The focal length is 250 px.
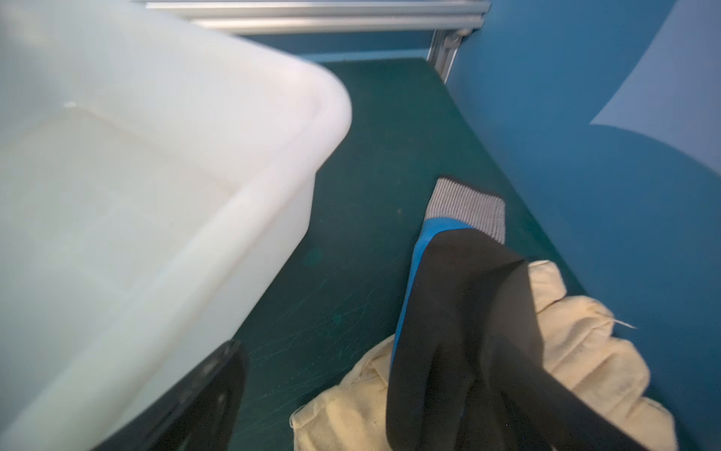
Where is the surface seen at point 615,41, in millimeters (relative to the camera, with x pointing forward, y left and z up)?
(220, -223, 140)

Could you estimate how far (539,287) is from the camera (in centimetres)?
21.9

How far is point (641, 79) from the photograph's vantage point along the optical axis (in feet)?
0.68

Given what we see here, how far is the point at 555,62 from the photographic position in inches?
10.66

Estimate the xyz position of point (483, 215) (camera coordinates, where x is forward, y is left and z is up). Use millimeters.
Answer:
(264, -128, -2)

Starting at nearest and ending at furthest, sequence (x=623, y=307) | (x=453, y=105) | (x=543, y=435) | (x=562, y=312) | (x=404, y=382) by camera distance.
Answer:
(x=543, y=435)
(x=404, y=382)
(x=562, y=312)
(x=623, y=307)
(x=453, y=105)

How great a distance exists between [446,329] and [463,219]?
0.392 ft

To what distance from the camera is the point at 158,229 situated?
0.23 meters

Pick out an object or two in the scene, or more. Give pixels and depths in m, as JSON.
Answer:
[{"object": "storage box", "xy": [273, 171], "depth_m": 0.119}]

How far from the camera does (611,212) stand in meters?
0.24

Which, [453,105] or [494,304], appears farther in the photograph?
[453,105]

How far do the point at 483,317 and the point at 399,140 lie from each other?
0.22m

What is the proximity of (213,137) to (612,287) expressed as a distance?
1.292 ft

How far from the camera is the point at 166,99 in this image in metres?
0.22

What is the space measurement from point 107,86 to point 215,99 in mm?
151

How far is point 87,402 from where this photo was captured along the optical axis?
0.227 ft

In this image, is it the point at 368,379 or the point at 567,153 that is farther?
the point at 567,153

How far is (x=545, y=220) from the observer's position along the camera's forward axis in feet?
0.98
